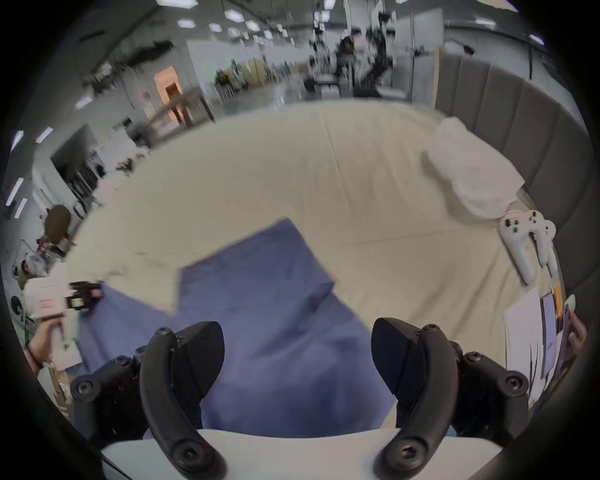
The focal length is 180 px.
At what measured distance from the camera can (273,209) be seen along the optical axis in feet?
0.844

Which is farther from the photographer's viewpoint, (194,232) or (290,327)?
(194,232)

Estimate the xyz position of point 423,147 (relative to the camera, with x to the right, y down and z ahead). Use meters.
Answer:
(0.290, -0.220, 0.314)

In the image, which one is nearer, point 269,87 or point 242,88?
point 269,87

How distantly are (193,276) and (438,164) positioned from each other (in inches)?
18.07

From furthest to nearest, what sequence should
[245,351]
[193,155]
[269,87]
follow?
[269,87] > [193,155] > [245,351]

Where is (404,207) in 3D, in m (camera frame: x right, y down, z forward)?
(0.150, -0.048, 0.225)

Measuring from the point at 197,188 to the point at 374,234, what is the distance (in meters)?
0.353

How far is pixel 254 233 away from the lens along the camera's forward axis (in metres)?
0.234

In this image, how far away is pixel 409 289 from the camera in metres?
0.163

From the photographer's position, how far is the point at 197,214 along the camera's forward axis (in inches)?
11.06

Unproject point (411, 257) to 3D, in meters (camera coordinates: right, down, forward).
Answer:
(0.131, 0.020, 0.183)

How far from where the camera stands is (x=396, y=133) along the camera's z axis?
0.360m

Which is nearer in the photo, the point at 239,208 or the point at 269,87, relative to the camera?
the point at 239,208

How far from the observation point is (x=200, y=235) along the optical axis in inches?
9.86

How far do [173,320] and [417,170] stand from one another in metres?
0.456

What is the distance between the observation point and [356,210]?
233 millimetres

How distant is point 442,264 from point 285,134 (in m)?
0.451

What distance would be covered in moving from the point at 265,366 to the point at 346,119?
58.9cm

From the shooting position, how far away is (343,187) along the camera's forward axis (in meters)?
0.263

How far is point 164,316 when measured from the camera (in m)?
0.179

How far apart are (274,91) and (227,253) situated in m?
5.114

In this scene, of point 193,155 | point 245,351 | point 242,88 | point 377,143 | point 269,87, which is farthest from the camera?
point 242,88
